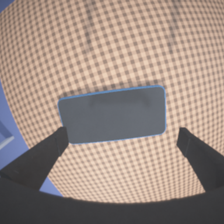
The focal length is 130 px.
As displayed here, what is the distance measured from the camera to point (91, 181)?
0.758 ft

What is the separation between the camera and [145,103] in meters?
0.174

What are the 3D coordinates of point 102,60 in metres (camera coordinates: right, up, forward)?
(-0.014, 0.070, 0.168)

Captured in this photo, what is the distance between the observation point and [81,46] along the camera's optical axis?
163 mm

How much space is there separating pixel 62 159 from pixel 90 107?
0.387ft

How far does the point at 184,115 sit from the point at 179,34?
126 mm

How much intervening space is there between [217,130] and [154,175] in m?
0.153

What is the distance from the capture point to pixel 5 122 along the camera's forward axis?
1230 millimetres

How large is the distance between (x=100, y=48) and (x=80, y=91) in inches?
2.59

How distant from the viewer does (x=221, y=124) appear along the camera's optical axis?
0.186 m

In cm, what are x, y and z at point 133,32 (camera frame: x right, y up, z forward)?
(2.8, 10.8, 15.4)

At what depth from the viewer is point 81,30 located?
0.512ft

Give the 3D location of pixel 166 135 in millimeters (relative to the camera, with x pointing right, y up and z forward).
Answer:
(88, -37, 196)

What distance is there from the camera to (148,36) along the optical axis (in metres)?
0.155

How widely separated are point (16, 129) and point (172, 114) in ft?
5.346

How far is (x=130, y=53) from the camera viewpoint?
16.4cm

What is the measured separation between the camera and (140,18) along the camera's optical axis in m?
0.147
